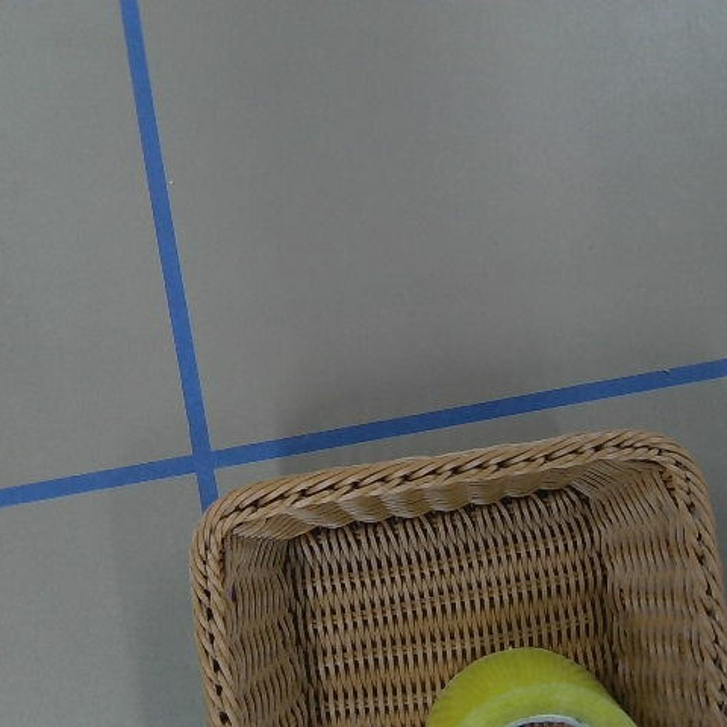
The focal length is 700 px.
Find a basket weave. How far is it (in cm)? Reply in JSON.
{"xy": [353, 583], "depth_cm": 38.2}
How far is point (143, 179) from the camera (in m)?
0.40
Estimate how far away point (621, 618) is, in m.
0.38
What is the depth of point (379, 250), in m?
0.40
